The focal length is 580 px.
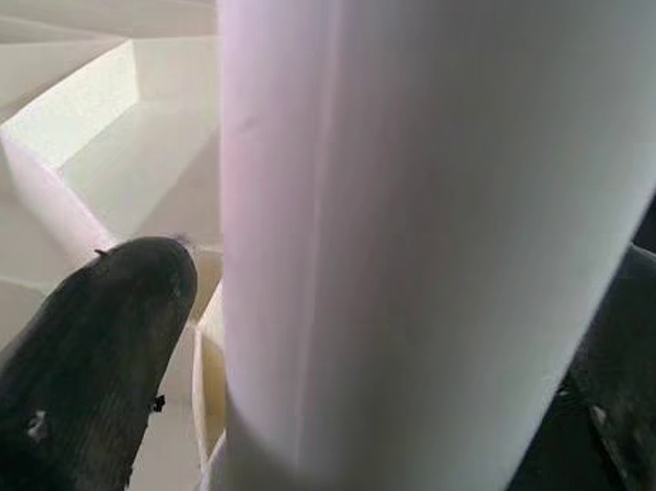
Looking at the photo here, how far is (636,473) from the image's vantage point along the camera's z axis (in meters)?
0.071

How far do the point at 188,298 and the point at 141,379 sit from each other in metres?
0.021

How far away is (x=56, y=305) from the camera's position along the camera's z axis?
70 millimetres

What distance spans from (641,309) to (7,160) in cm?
21.6

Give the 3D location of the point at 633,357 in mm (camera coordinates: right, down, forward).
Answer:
(38, 14, 74)

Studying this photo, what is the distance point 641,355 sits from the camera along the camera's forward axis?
0.073 metres

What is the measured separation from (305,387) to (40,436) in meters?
0.027

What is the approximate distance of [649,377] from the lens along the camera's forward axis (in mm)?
71

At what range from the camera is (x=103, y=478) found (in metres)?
0.066

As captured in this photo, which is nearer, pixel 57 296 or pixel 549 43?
pixel 549 43

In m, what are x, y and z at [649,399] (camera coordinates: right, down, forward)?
(0.038, 0.018, 0.071)

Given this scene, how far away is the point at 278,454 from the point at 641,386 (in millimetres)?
44

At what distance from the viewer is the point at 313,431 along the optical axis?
6.2 cm

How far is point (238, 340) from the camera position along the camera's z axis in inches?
2.58

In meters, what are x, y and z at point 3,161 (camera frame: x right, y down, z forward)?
(-0.123, -0.032, 0.213)

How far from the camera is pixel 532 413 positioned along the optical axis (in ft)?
0.221

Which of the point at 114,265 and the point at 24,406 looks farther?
the point at 114,265

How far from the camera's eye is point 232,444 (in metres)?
0.076

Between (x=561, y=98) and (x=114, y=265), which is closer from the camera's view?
(x=561, y=98)

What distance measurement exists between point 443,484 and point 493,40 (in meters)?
0.047

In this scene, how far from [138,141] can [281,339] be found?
20.3 centimetres
